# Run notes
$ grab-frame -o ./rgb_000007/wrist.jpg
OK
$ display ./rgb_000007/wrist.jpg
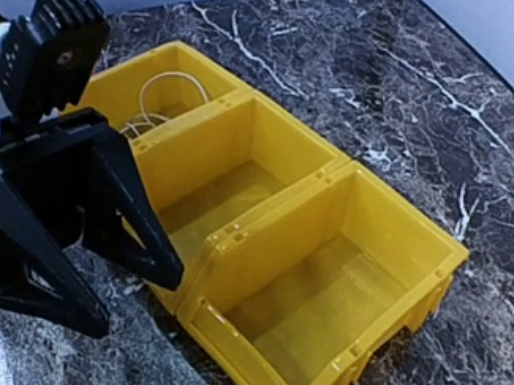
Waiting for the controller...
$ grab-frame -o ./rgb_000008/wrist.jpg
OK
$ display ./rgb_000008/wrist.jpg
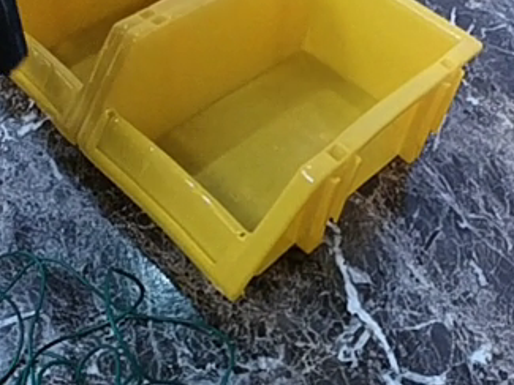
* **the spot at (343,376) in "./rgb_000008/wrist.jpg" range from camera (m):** 0.236
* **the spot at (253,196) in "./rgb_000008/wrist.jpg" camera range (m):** 0.289
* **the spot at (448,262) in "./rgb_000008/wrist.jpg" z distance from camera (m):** 0.275
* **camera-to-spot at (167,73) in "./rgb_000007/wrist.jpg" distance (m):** 0.545
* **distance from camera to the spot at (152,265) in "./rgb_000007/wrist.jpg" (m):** 0.250
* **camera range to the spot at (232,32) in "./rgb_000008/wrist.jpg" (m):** 0.292
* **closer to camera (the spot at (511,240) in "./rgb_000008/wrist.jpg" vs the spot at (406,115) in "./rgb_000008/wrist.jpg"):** spot at (406,115) in "./rgb_000008/wrist.jpg"
